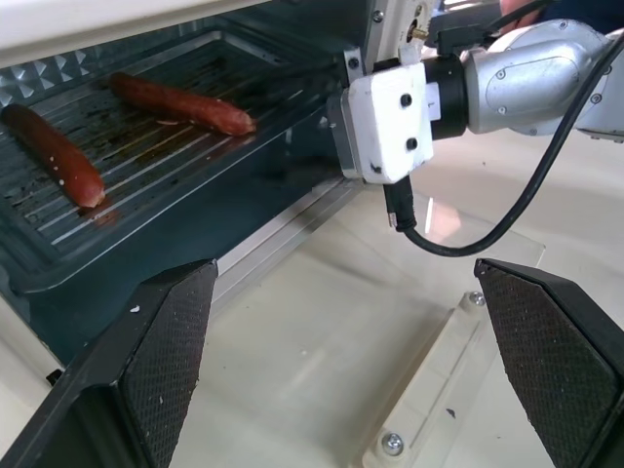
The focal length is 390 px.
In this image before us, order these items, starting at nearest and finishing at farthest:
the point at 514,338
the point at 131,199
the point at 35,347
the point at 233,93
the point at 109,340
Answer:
1. the point at 109,340
2. the point at 514,338
3. the point at 35,347
4. the point at 131,199
5. the point at 233,93

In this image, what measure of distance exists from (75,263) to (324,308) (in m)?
0.147

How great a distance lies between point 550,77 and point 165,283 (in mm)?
209

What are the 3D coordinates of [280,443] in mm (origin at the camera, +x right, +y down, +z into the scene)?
(-17, 108, 199)

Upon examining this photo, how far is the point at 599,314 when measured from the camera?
68mm

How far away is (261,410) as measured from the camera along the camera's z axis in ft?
0.684

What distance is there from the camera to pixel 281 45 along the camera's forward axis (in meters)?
0.291

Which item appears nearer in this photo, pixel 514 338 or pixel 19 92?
pixel 514 338

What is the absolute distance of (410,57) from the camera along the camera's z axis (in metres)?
0.181

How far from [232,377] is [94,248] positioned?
0.103m

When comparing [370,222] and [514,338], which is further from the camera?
[370,222]

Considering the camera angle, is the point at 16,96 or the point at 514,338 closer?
the point at 514,338

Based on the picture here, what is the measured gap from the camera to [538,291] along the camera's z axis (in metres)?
0.076

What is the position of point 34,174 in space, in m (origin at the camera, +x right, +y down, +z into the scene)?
(-0.163, -0.036, 0.222)

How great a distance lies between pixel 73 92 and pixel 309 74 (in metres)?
0.174

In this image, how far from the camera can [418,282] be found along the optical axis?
0.280m

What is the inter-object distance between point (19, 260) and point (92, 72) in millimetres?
178

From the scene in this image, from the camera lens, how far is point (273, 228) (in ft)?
0.821

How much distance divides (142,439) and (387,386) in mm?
187

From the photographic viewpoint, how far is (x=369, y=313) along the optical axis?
258 mm

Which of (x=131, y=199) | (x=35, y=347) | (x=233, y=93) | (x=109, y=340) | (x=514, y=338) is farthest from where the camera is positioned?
(x=233, y=93)

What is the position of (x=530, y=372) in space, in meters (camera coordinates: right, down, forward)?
(0.045, 0.028, 0.078)

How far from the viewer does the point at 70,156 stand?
21.9 cm
